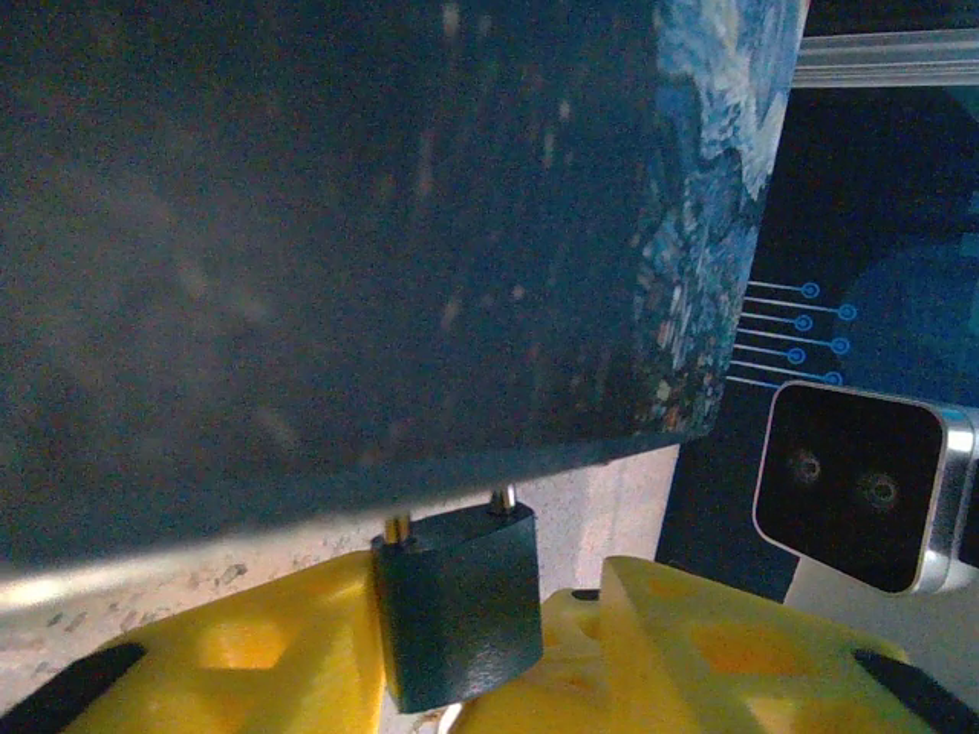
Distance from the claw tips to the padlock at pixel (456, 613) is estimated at 12 mm.
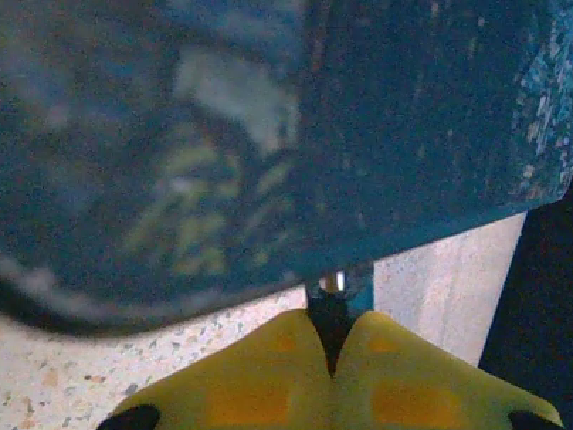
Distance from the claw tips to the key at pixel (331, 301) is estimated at 13 mm.
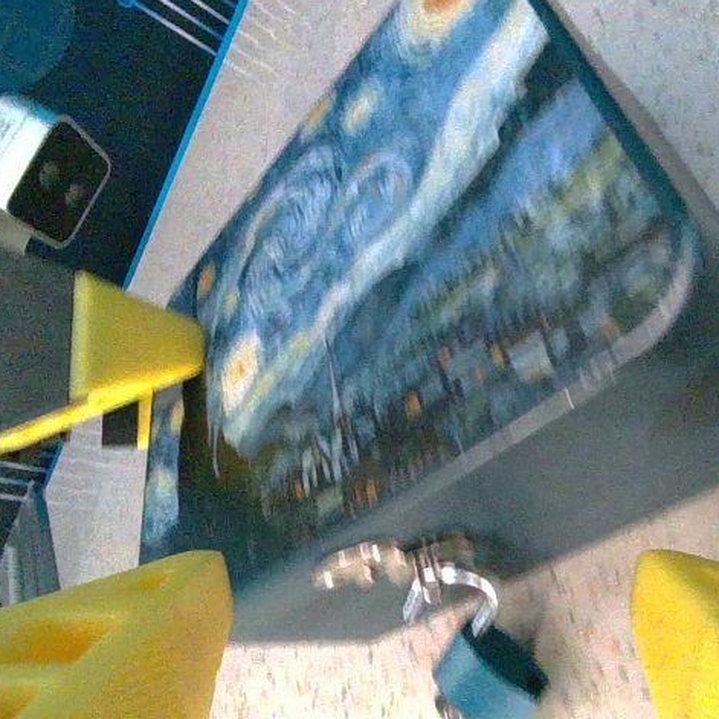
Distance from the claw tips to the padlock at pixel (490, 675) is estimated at 63 mm.
